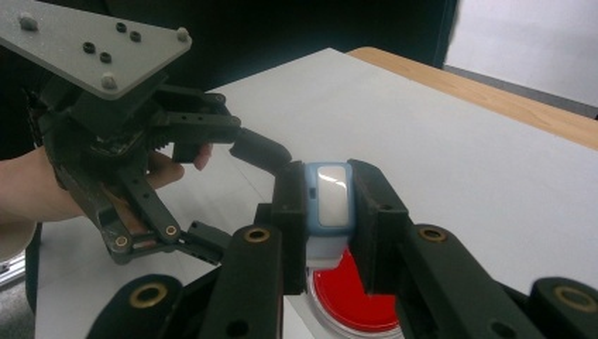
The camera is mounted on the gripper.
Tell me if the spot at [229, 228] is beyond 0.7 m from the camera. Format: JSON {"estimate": false}
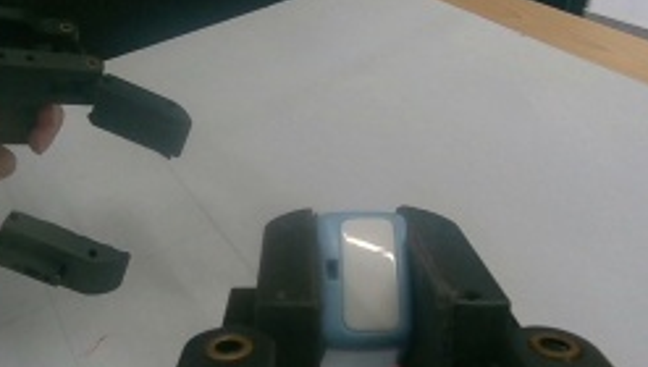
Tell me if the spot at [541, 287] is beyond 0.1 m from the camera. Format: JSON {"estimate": true}
